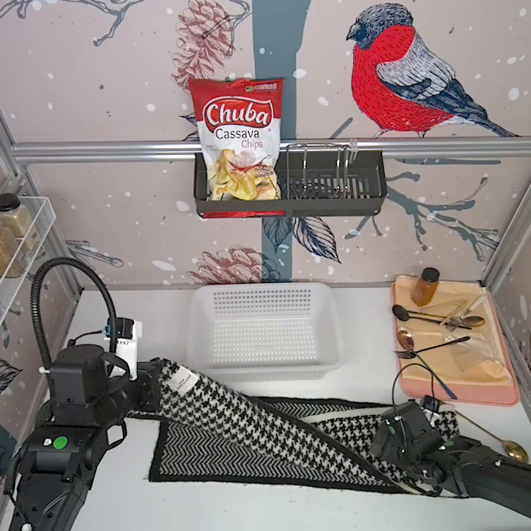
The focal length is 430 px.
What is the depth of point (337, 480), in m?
0.871
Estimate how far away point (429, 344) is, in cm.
109.4
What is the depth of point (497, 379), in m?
1.016
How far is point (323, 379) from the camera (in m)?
1.047
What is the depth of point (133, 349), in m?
0.648
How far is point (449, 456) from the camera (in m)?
0.637
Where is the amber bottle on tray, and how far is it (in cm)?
(424, 290), 114.6 cm
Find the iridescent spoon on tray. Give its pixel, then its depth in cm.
(469, 319), 113.3 cm
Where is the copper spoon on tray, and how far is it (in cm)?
(404, 338), 108.1 cm
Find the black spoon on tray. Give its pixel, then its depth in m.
(399, 312), 1.150 m
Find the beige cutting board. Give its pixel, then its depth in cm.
(457, 335), 111.3 cm
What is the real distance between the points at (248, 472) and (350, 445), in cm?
22.2
